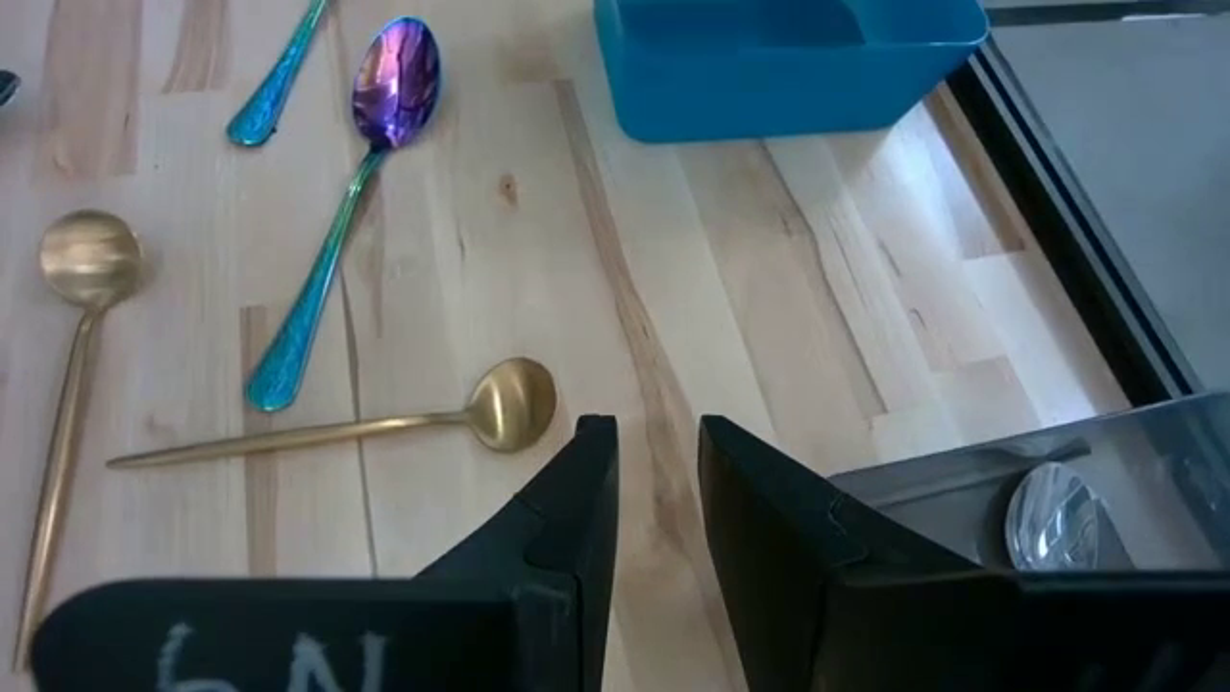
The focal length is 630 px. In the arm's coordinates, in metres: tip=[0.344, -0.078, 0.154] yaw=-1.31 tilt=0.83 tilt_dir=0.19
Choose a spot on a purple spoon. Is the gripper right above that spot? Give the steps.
Purple spoon: at (346, 202)
Going straight down, the gripper lands at: (606, 564)
Gap right in the image ≈ -0.126 m
Gap up in the image ≈ 0.159 m
Image right, in the arm's axes = (cos(yaw), sin(yaw)) = (cos(-1.31), sin(-1.31)) = (0.258, -0.966)
Image up, in the arm's axes = (-sin(yaw), cos(yaw)) = (0.966, 0.258)
Move = gap right × image right + gap up × image up = -0.126 × (0.258, -0.966) + 0.159 × (0.966, 0.258) = (0.121, 0.163) m
New position = tip + move = (0.344, -0.078) + (0.121, 0.163) = (0.465, 0.085) m
Length of the move = √(0.121² + 0.163²) = 0.203 m
Lined up (within 0.02 m)? 0.203 ≥ 0.02, so no
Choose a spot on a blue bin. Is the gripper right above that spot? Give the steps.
Blue bin: at (788, 56)
Going straight down, the gripper lands at: (606, 564)
Gap right in the image ≈ 0.078 m
Gap up in the image ≈ 0.214 m
Image right, in the arm's axes = (cos(yaw), sin(yaw)) = (cos(-1.31), sin(-1.31)) = (0.258, -0.966)
Image up, in the arm's axes = (-sin(yaw), cos(yaw)) = (0.966, 0.258)
Move = gap right × image right + gap up × image up = 0.078 × (0.258, -0.966) + 0.214 × (0.966, 0.258) = (0.227, -0.020) m
New position = tip + move = (0.344, -0.078) + (0.227, -0.020) = (0.571, -0.098) m
Length of the move = √(0.227² + (-0.020)²) = 0.228 m
Lined up (within 0.02 m)? 0.228 ≥ 0.02, so no
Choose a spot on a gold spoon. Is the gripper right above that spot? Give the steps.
Gold spoon: at (346, 433)
Going straight down, the gripper lands at: (606, 564)
Gap right in the image ≈ -0.107 m
Gap up in the image ≈ 0.048 m
Image right, in the arm's axes = (cos(yaw), sin(yaw)) = (cos(-1.31), sin(-1.31)) = (0.258, -0.966)
Image up, in the arm's axes = (-sin(yaw), cos(yaw)) = (0.966, 0.258)
Move = gap right × image right + gap up × image up = -0.107 × (0.258, -0.966) + 0.048 × (0.966, 0.258) = (0.019, 0.116) m
New position = tip + move = (0.344, -0.078) + (0.019, 0.116) = (0.363, 0.038) m
Length of the move = √(0.019² + 0.116²) = 0.118 m
Lined up (within 0.02 m)? 0.118 ≥ 0.02, so no
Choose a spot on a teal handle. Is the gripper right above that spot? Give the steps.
Teal handle: at (279, 77)
Going straight down, the gripper lands at: (606, 564)
Gap right in the image ≈ -0.174 m
Gap up in the image ≈ 0.233 m
Image right, in the arm's axes = (cos(yaw), sin(yaw)) = (cos(-1.31), sin(-1.31)) = (0.258, -0.966)
Image up, in the arm's axes = (-sin(yaw), cos(yaw)) = (0.966, 0.258)
Move = gap right × image right + gap up × image up = -0.174 × (0.258, -0.966) + 0.233 × (0.966, 0.258) = (0.180, 0.228) m
New position = tip + move = (0.344, -0.078) + (0.180, 0.228) = (0.524, 0.150) m
Length of the move = √(0.180² + 0.228²) = 0.290 m
Lined up (within 0.02 m)? 0.290 ≥ 0.02, so no
